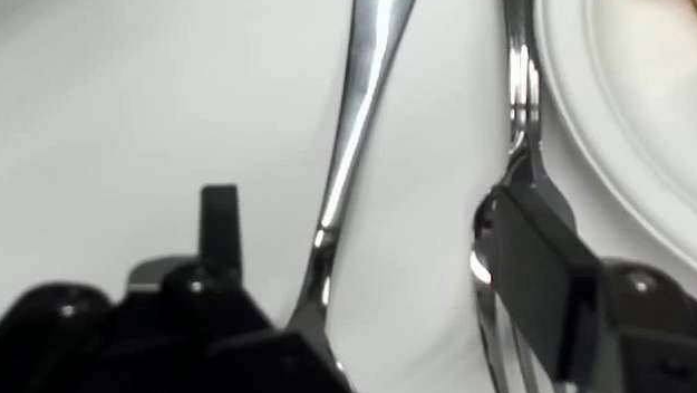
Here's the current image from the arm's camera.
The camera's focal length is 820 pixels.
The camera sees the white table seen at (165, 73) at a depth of nine inches.
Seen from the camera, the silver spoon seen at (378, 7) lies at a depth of nine inches.
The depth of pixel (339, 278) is nine inches.
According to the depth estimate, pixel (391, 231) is nine inches from the camera.
